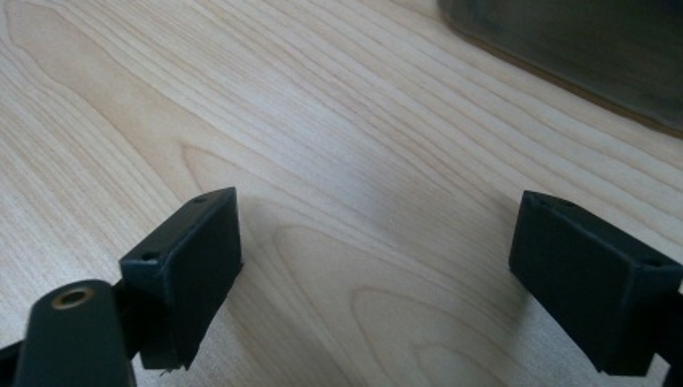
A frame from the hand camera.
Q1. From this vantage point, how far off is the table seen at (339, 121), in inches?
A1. 4.9in

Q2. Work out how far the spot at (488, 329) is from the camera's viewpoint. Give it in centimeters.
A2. 9.3cm

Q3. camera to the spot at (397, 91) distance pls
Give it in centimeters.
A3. 13.2cm

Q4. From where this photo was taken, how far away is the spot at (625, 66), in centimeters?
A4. 13.6cm

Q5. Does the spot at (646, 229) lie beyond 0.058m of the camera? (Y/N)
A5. Y

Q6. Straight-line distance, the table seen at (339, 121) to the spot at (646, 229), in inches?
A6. 4.0in

